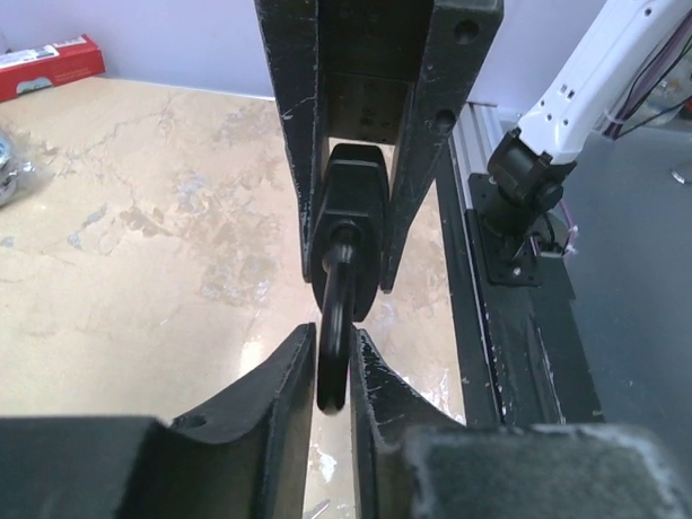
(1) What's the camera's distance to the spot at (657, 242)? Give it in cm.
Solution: 63.0cm
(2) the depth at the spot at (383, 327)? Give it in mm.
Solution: 501mm
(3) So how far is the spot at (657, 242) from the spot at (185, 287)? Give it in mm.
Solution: 654mm
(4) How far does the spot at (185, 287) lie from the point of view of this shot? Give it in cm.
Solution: 50.0cm
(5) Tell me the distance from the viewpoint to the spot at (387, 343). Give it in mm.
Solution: 489mm
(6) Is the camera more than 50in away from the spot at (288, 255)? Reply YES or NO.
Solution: NO
